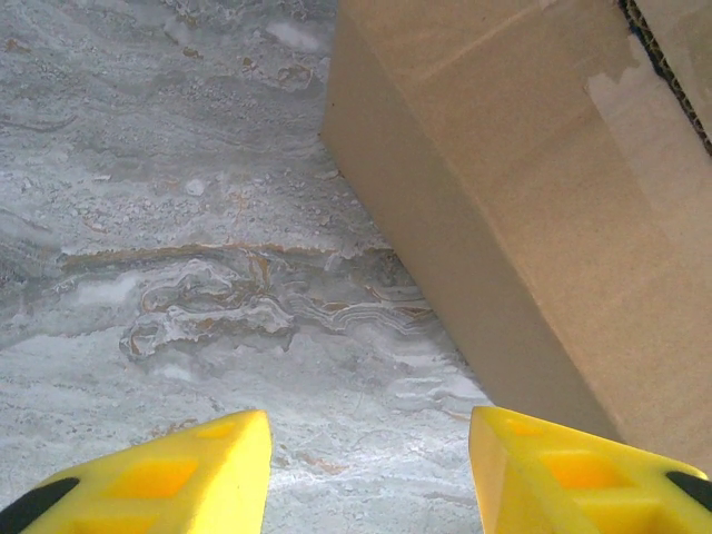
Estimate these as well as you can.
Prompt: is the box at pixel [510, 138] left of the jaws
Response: Nope

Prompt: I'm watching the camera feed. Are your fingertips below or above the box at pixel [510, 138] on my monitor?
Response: Below

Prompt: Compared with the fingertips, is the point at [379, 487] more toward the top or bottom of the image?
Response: Bottom

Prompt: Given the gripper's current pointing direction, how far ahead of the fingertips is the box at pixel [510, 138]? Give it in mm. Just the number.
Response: 60

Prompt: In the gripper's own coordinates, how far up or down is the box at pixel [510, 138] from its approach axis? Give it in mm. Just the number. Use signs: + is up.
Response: 51

